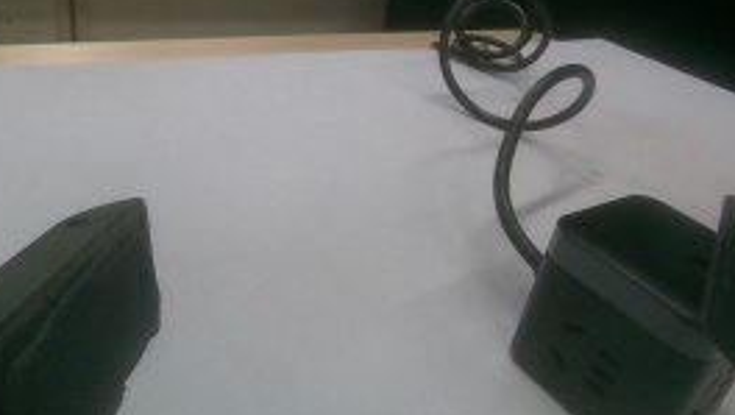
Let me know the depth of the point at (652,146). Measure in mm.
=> 431 mm
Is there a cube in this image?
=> yep
